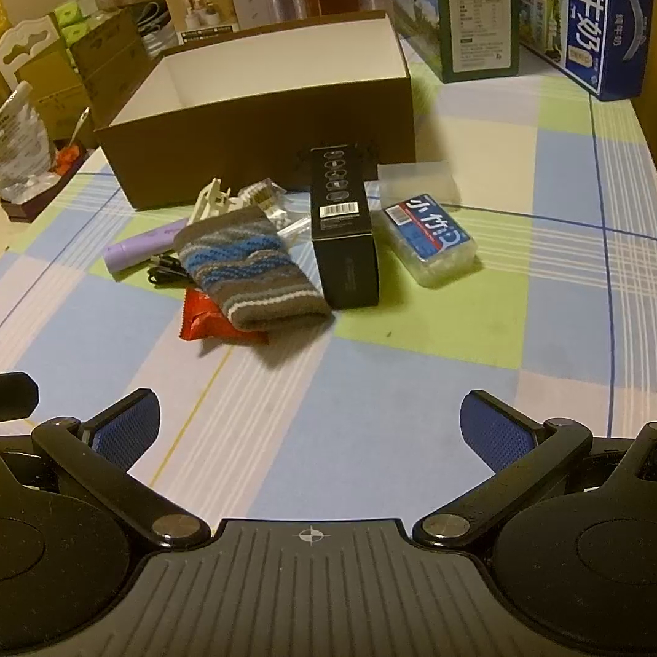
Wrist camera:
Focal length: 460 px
Which way along the image's horizontal axis does the brown box seen at column 238, row 109 need to go to meet the black box seen at column 343, row 244? Reply with left or right. right
Considering only the image's vertical axis, to reach the brown box seen at column 238, row 109, which way does the red wrapper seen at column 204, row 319 need to move? up
one word, left or right: which side of the black box seen at column 343, row 244 is the red wrapper on in the picture? left
Vertical direction only, in the image: which way is the brown box seen at column 238, row 109 from the black box seen at column 343, row 244, up or down? up
Is the 1 in finger gap too small to fit the black box seen at column 343, row 244? (Y/N) Y.
